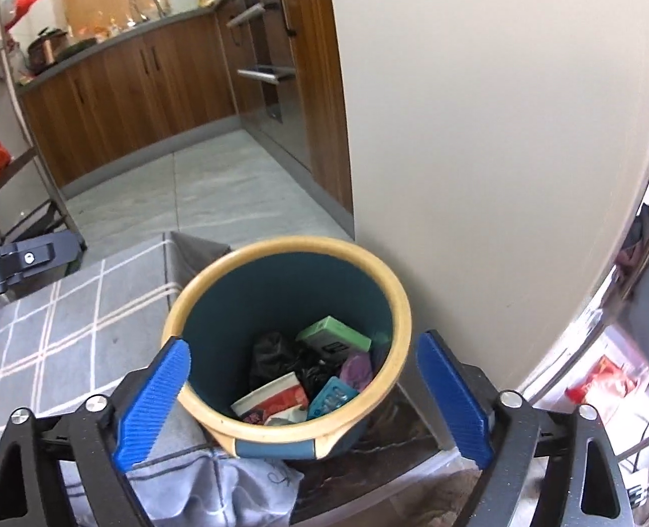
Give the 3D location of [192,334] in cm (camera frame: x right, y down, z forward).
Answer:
(-15.1, 8.3, 32.9)

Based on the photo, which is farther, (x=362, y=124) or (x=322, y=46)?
(x=322, y=46)

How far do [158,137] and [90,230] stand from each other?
71.9 cm

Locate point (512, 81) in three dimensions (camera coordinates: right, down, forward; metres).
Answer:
(0.114, -0.106, 0.135)

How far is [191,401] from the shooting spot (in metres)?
0.235

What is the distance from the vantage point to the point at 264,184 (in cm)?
108.6

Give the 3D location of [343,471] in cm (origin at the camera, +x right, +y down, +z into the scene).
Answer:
(3.4, 31.4, 39.2)

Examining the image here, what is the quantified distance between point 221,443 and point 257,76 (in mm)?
931

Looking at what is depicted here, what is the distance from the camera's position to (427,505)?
33.1cm

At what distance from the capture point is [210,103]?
1.483m

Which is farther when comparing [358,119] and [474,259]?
[358,119]

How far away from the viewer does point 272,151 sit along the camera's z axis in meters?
1.206

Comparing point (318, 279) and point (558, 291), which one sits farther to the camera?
point (318, 279)

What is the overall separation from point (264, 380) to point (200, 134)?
5.250ft

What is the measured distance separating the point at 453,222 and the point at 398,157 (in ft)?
0.279

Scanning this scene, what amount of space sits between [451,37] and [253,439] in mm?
327

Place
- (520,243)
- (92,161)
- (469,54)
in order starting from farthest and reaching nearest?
1. (92,161)
2. (520,243)
3. (469,54)

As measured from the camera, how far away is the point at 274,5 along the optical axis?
56.5 cm

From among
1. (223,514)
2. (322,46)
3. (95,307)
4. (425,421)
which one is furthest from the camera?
(322,46)

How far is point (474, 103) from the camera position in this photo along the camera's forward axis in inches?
6.71

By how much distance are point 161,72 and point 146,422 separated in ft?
5.830

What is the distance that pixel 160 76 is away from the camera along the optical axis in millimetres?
1256

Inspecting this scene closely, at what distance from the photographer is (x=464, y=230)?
0.767 ft
